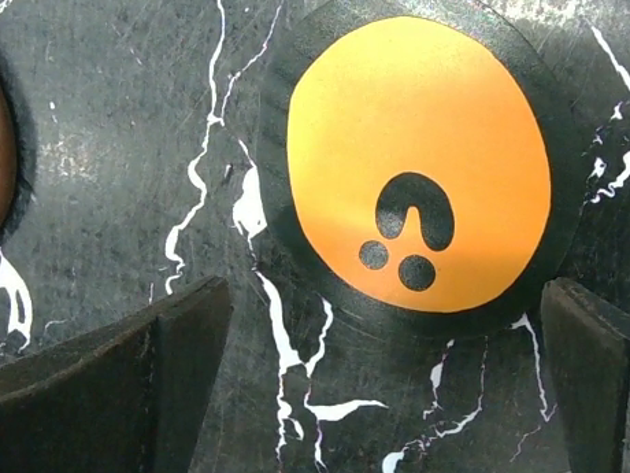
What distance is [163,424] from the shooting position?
118 millimetres

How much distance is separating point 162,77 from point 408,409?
0.371ft

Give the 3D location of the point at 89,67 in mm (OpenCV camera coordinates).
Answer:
(-60, -46, 171)

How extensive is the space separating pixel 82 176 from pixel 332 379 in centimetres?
9.2

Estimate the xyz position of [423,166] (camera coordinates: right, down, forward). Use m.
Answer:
(0.028, -0.018, 0.146)

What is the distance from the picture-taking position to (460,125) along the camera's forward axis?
14.1cm

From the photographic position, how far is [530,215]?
0.464ft

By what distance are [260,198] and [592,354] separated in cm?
9.5

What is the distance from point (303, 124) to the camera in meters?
0.155

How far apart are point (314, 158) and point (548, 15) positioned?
0.221ft

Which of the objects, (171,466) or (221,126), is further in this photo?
(221,126)

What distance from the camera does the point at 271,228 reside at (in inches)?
6.53

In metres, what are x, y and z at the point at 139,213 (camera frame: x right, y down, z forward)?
(-0.049, -0.007, 0.178)

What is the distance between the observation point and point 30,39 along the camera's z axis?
0.572 feet

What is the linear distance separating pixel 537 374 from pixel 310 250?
0.070 meters

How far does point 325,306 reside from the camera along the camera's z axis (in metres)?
0.168

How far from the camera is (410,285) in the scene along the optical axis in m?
0.157

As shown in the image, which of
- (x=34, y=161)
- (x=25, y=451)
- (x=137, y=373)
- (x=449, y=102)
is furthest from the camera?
(x=34, y=161)

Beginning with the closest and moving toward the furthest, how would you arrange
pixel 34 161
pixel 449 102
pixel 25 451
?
pixel 25 451 < pixel 449 102 < pixel 34 161

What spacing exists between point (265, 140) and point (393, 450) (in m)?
0.095

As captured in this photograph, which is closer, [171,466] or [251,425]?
[171,466]

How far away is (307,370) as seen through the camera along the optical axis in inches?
6.88

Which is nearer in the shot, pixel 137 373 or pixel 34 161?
pixel 137 373
